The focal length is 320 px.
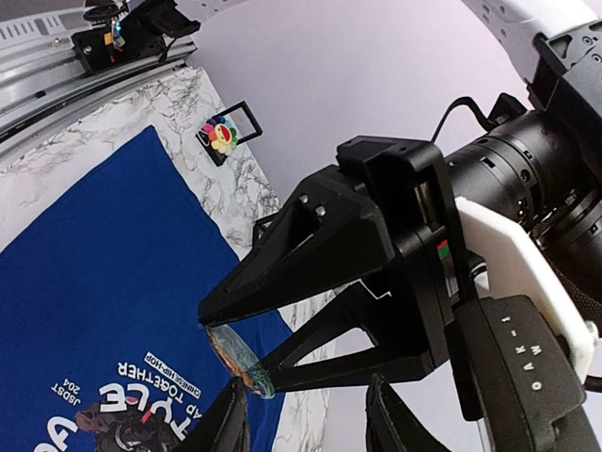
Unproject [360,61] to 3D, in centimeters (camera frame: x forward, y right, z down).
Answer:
(56.1, 11.3, -31.5)

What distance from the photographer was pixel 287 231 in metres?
0.14

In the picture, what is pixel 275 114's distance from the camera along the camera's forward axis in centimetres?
65.4

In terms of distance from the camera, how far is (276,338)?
542mm

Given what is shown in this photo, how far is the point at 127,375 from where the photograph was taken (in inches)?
10.56

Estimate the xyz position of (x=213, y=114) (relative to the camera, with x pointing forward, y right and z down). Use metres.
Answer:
(0.565, -0.166, -0.208)

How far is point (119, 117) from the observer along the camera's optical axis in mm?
351

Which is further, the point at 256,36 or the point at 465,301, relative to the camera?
the point at 256,36

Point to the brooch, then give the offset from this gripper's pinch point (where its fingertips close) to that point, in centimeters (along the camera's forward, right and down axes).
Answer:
(221,135), offset (42.7, -13.8, -20.5)

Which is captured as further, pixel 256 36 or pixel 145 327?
pixel 256 36

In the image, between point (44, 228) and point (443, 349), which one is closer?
point (443, 349)

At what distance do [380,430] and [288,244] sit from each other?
8.6 cm

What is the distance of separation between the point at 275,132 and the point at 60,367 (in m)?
0.59

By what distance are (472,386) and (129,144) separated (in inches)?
16.30

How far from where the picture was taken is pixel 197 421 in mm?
326

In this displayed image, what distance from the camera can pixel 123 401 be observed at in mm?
253

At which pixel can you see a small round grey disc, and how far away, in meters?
[235, 363], 0.108 meters

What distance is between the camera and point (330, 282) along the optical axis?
0.337 ft

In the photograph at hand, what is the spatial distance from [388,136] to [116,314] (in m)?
0.58
